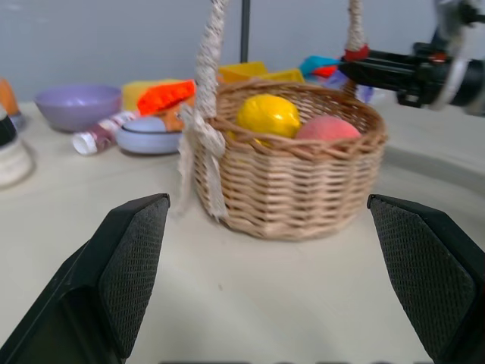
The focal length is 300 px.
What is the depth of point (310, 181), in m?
0.25
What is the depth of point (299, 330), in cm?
20.1
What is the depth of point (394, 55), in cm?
30.8
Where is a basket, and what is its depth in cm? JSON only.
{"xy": [270, 186], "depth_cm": 24.7}
